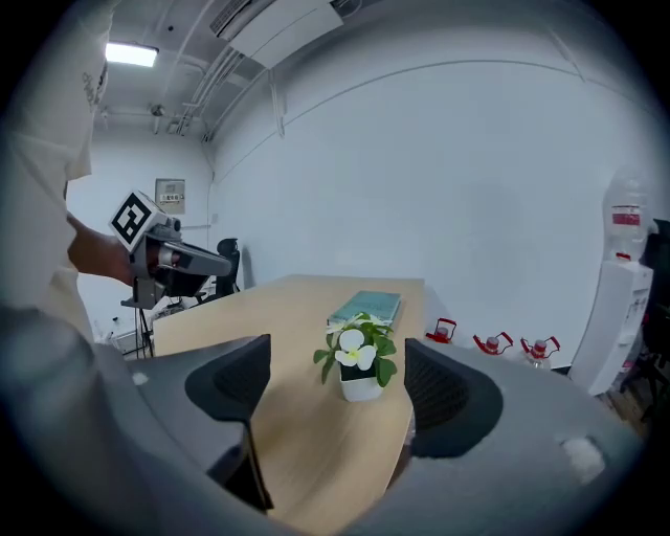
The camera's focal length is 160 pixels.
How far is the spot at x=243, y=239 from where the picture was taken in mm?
About 1674 millimeters.
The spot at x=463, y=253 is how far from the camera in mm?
About 687 millimeters.
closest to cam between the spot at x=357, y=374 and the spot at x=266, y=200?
The spot at x=357, y=374.
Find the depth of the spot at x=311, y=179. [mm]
About 1063 millimeters.
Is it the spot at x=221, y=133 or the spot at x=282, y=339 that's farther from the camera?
The spot at x=221, y=133.
